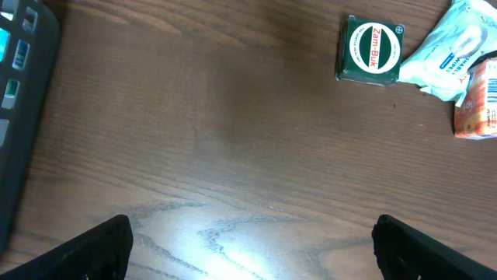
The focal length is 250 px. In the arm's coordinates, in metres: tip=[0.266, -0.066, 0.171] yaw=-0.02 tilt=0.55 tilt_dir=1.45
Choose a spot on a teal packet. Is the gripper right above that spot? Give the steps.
Teal packet: at (461, 38)
Where the gripper would land: (240, 186)
Offset right in the picture ~ 0.231 m
Offset up in the picture ~ 0.158 m
Picture right, in the arm's axes = (cos(yaw), sin(yaw)) = (cos(-0.02), sin(-0.02)) = (1.000, -0.020)
Picture up, in the arm's axes = (-sin(yaw), cos(yaw)) = (0.020, 1.000)
Move = offset right * picture right + offset up * picture up = 0.231 * (1.000, -0.020) + 0.158 * (0.020, 1.000) = (0.234, 0.153) m
Goal = tip + move = (0.266, -0.066) + (0.234, 0.153) = (0.500, 0.087) m
Length of the move = sqrt(0.234**2 + 0.153**2) = 0.280 m
Lined up (within 0.02 m)? 0.280 >= 0.02, so no
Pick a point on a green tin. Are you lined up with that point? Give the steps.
Green tin: at (370, 50)
Where the gripper would land: (240, 186)
Offset right in the picture ~ 0.135 m
Offset up in the picture ~ 0.145 m
Picture right, in the arm's axes = (cos(yaw), sin(yaw)) = (cos(-0.02), sin(-0.02)) = (1.000, -0.020)
Picture up, in the arm's axes = (-sin(yaw), cos(yaw)) = (0.020, 1.000)
Move = offset right * picture right + offset up * picture up = 0.135 * (1.000, -0.020) + 0.145 * (0.020, 1.000) = (0.138, 0.142) m
Goal = tip + move = (0.266, -0.066) + (0.138, 0.142) = (0.404, 0.076) m
Length of the move = sqrt(0.138**2 + 0.142**2) = 0.198 m
Lined up (within 0.02 m)? 0.198 >= 0.02, so no
